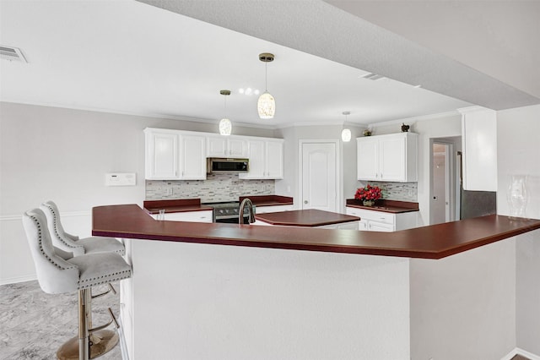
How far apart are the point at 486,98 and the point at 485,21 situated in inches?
23.2

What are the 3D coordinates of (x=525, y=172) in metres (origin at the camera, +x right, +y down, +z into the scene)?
(1.93, -0.05, 2.16)

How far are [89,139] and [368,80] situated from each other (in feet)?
13.0

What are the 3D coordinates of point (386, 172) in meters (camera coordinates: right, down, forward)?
(2.08, -0.13, 5.07)

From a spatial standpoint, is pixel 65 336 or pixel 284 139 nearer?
pixel 65 336

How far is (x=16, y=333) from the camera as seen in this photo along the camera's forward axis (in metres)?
2.59

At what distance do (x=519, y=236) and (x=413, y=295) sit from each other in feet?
4.52

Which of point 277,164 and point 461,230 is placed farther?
point 277,164

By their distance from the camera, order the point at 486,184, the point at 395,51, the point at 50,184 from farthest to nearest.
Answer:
the point at 50,184
the point at 486,184
the point at 395,51

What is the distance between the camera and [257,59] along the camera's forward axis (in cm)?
249

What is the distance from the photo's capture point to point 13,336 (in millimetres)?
2537

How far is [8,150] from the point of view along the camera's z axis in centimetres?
379

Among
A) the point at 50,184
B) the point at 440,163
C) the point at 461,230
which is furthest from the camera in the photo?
the point at 440,163

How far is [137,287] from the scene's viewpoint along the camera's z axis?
5.19ft

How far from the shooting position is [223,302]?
1.56m

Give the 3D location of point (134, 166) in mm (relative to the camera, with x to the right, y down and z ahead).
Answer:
(-2171, -210, 4574)

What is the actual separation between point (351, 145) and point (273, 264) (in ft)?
14.7

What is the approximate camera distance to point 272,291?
1.53 meters

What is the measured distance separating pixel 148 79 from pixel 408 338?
3.13 m

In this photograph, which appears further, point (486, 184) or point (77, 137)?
point (77, 137)

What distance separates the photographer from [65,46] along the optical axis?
225 centimetres

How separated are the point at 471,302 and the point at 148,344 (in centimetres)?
196

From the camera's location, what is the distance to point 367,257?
57.6 inches
